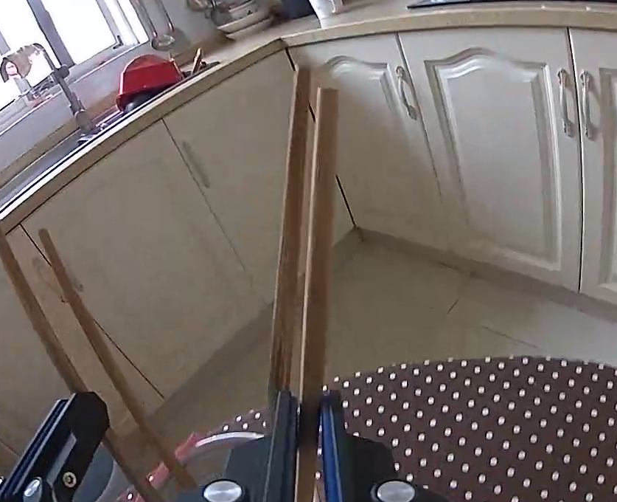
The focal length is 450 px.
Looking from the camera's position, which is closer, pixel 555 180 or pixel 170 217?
pixel 555 180

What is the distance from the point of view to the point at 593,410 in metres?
0.213

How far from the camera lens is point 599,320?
0.965 meters

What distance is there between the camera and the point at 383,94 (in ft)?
3.542

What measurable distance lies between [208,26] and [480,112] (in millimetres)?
1151

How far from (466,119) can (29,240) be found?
39.79 inches

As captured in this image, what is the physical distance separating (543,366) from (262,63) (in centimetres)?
112.1

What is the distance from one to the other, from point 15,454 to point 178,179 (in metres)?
0.841

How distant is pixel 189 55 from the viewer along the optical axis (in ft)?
4.895

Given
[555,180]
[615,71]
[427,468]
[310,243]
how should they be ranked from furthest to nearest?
[555,180]
[615,71]
[427,468]
[310,243]

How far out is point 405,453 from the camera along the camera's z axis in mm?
242

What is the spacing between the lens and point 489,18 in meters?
0.739

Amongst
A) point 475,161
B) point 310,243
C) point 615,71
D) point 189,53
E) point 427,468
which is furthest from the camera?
point 189,53

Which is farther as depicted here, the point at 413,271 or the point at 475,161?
the point at 413,271

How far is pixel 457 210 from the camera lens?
115.9 centimetres

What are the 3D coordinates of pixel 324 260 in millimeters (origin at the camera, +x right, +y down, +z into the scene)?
(5, 3, 127)

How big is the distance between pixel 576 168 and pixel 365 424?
794 mm

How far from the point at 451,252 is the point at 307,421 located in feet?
4.097

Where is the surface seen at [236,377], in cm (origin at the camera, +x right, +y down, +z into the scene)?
(-20.8, 36.4, 127.2)

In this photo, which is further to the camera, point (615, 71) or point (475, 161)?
point (475, 161)

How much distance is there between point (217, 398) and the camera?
1.230 meters

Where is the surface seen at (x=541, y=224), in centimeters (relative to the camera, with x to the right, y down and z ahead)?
(54.7, -7.0, 97.2)

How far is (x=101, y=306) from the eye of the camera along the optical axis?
1.028 metres
